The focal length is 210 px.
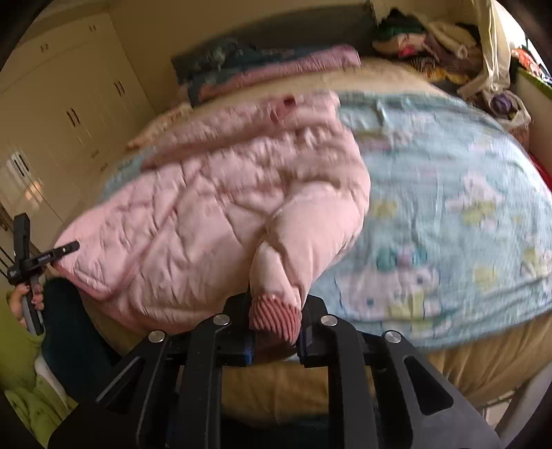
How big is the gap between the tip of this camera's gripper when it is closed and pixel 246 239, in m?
0.079

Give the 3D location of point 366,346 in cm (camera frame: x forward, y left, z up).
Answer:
(6.7, -3.6, -4.6)

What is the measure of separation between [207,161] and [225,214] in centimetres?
20.3

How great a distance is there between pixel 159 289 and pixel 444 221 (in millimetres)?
309

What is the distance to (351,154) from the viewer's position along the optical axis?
24.7cm

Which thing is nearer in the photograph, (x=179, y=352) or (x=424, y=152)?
(x=179, y=352)

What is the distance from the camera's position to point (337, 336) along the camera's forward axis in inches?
2.61

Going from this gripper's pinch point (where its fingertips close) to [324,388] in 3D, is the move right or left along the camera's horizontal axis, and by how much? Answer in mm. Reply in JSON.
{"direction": "right", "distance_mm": 35}

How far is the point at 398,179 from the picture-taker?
0.760ft

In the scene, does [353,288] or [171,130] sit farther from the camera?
[171,130]

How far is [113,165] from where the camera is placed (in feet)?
3.464

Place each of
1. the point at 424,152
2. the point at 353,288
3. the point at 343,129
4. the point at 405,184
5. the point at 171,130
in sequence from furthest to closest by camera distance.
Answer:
the point at 171,130
the point at 343,129
the point at 424,152
the point at 405,184
the point at 353,288

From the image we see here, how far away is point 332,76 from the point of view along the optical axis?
2.725 feet

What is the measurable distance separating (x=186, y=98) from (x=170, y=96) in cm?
124.4

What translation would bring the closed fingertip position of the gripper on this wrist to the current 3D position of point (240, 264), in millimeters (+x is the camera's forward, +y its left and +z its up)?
(51, 31, 4)

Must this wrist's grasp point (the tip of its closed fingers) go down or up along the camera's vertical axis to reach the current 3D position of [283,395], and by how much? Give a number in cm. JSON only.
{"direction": "down", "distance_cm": 9.5}

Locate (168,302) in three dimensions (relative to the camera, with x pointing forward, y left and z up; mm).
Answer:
(175, 102, -72)

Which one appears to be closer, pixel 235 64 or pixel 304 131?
pixel 304 131

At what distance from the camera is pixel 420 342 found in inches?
4.67

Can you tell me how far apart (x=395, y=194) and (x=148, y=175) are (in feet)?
1.731

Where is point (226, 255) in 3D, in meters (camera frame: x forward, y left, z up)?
(0.192, 0.045, -0.027)

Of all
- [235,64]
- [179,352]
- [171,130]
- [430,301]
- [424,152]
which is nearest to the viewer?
[179,352]

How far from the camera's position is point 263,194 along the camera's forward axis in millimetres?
242

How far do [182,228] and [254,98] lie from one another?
34.12 inches

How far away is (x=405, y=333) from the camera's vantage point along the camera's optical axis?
12.9 centimetres

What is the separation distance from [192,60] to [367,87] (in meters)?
2.028

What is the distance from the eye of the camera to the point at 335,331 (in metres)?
0.069
